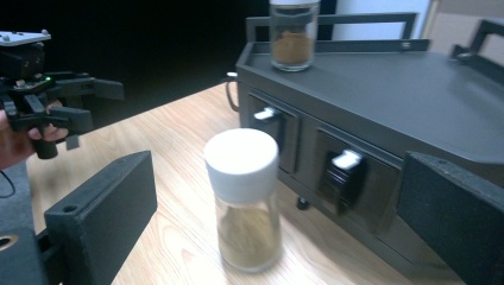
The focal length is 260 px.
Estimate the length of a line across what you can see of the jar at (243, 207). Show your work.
Real size ≈ 13.9 cm
Opposite edges: (240, 128), (246, 271)
Apparent size = √((246 − 240)² + (271 − 128)²) = 143 px
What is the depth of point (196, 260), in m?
0.270
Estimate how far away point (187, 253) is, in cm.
27.7
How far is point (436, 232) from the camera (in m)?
0.077
